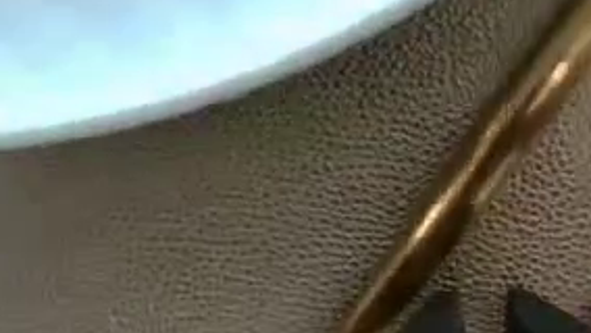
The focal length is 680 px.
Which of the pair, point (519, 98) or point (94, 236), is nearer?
point (519, 98)

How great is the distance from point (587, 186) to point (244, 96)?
57 mm

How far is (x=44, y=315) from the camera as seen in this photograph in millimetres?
129

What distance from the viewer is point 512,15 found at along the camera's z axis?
102 millimetres

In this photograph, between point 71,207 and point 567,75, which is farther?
point 71,207

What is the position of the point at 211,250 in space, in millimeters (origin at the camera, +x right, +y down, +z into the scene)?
(-14, 14, 120)

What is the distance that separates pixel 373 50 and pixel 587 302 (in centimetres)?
5.4

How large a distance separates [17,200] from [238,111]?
4.2 centimetres

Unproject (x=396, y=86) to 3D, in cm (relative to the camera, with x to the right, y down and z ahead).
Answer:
(1.6, -1.3, 10.8)

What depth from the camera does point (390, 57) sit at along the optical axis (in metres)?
0.11

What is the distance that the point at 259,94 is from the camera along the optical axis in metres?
0.11

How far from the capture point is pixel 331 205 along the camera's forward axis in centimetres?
11.4

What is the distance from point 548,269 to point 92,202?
0.253 ft

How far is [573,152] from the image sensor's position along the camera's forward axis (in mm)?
103

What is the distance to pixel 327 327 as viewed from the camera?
11.7 cm

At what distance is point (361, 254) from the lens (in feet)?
0.37

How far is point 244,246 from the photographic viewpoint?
118mm

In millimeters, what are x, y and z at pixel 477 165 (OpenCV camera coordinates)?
(29, 0, 106)

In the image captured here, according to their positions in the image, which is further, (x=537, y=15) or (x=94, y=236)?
(x=94, y=236)

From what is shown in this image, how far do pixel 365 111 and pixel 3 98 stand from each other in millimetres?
50

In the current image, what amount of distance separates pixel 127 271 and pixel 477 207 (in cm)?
6.1
